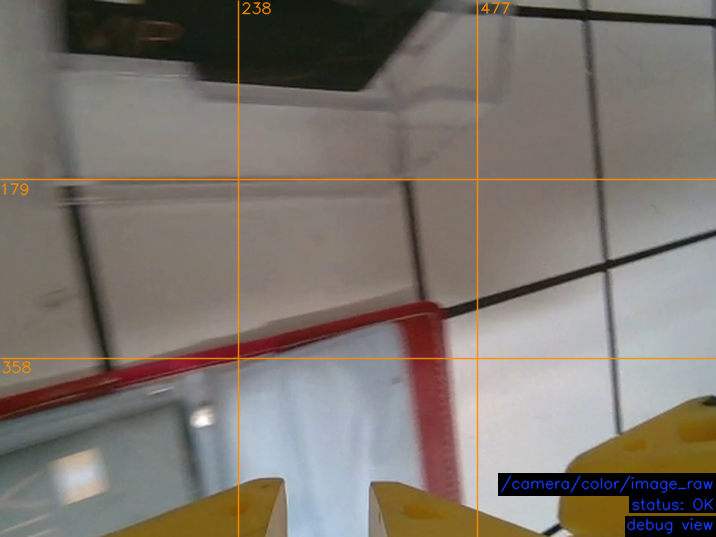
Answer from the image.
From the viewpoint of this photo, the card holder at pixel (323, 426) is 7 inches away.
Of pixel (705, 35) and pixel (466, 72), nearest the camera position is pixel (466, 72).
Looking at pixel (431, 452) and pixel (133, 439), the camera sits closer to pixel (133, 439).
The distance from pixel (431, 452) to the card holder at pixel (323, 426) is 2 inches.
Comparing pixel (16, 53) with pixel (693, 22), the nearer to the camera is pixel (16, 53).
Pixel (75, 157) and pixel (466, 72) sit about 5 inches from each other.
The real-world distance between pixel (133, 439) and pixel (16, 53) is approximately 4 inches.
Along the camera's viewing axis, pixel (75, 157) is 5 inches out.
